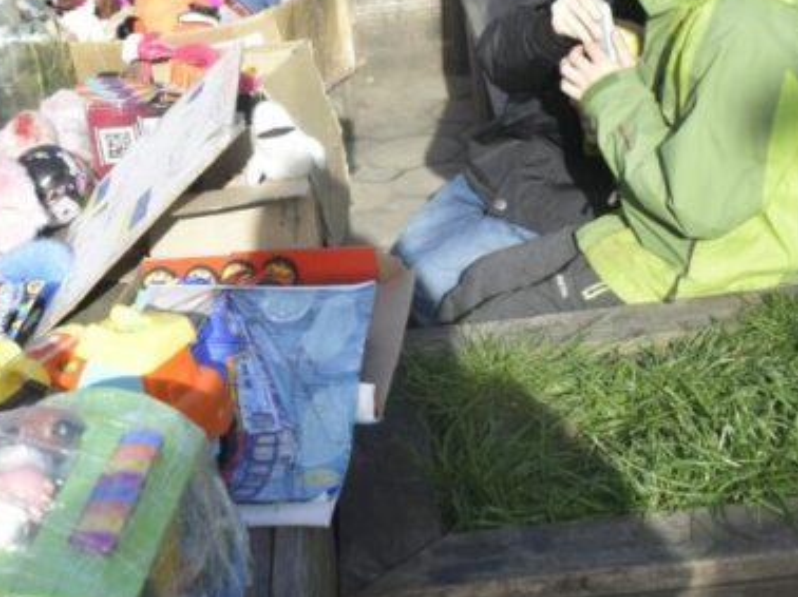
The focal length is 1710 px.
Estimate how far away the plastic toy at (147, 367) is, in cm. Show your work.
Edges: (30, 350), (234, 415)
Actual span ≈ 27.7 cm
Apparent span = sqrt((234 - 30)^2 + (415 - 350)^2) = 214 px
Depth = focal length * actual span / apparent span = 1710 * 27.7 / 214 = 221.3 cm
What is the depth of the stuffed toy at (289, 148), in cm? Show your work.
Edges: (268, 98), (268, 184)
Actual span ≈ 20.7 cm
Apparent span = 184 - 98 = 86 px
Depth = focal length * actual span / apparent span = 1710 * 20.7 / 86 = 411.6 cm
